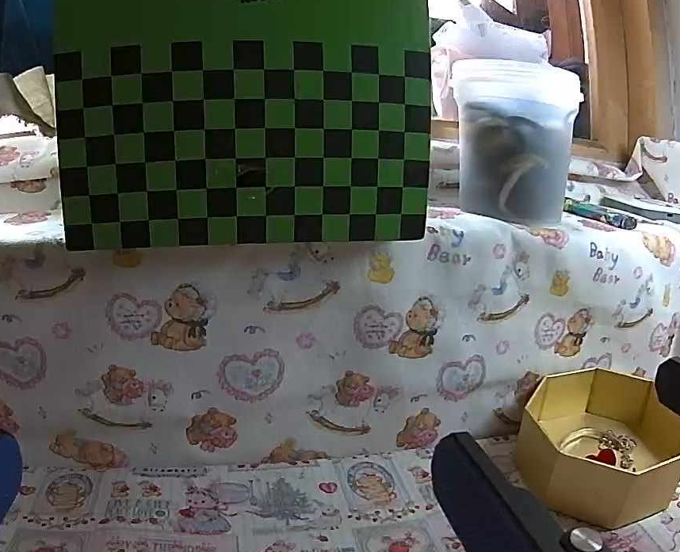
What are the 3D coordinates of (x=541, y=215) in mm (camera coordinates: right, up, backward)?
(138, 40, -307)

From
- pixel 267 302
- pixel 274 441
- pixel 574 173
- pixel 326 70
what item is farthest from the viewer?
pixel 574 173

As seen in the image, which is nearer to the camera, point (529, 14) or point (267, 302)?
point (267, 302)

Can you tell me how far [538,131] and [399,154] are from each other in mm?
124

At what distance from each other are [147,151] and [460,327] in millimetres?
202

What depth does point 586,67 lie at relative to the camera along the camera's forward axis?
0.486 metres

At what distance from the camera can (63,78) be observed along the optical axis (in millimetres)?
171

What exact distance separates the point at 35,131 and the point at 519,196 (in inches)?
13.38

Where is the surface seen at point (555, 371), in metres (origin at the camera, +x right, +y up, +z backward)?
(0.160, -0.066, -0.325)

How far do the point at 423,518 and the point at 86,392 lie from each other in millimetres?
198

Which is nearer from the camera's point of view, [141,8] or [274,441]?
[141,8]

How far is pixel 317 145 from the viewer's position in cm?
21.3

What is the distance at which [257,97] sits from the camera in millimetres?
199

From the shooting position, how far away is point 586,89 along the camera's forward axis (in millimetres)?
489

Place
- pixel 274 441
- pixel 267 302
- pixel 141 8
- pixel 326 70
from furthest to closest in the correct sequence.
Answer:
pixel 274 441
pixel 267 302
pixel 326 70
pixel 141 8

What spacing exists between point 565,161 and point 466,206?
0.079 m

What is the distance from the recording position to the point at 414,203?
0.772ft

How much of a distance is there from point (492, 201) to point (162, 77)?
21.7 centimetres

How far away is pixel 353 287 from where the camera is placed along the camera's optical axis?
26.0 centimetres

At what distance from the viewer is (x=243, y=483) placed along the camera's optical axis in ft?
0.836

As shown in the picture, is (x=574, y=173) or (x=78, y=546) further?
(x=574, y=173)

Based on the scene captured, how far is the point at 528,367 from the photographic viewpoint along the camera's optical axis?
1.032 feet

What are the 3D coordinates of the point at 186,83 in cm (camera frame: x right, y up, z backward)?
(-6.2, 8.3, -18.8)
